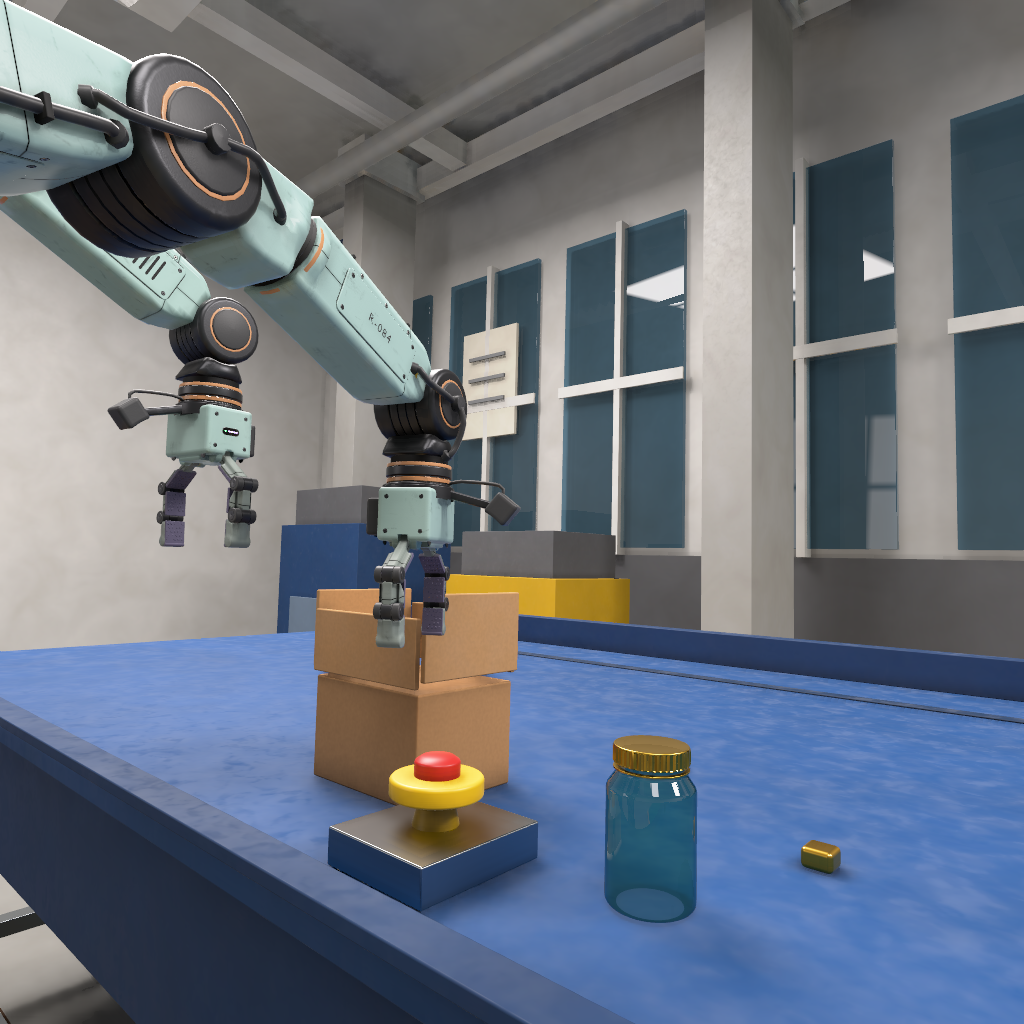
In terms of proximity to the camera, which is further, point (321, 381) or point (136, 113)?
point (321, 381)

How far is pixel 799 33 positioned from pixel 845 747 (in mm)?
4898

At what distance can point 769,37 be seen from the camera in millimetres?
3775

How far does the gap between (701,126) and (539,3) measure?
4.333 feet

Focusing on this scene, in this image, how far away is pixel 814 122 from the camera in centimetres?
437.6

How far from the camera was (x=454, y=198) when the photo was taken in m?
6.513

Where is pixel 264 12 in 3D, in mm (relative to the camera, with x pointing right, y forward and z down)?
(-1562, 4524, -3152)

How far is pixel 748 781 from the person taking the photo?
0.953 m

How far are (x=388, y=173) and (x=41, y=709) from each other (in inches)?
218.62

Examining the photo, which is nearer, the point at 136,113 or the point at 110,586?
the point at 136,113

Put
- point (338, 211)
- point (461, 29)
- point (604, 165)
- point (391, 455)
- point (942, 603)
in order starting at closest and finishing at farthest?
point (391, 455)
point (942, 603)
point (461, 29)
point (604, 165)
point (338, 211)

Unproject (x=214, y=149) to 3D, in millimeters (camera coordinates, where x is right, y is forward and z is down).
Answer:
(-172, 414, -209)

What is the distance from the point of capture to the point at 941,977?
1.651 ft

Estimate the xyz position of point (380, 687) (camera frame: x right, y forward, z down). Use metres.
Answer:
(-0.157, 0.857, 0.210)

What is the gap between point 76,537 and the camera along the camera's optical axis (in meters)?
5.854

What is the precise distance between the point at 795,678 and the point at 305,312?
5.540 ft

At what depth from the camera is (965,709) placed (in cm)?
149.2

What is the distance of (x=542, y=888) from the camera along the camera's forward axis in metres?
0.625

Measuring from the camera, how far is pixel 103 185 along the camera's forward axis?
1.321 ft

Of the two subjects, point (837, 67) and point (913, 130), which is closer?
point (913, 130)

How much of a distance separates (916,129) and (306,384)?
18.673 feet

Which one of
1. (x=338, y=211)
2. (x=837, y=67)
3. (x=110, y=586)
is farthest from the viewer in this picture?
(x=338, y=211)

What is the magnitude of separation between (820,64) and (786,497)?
2755 mm
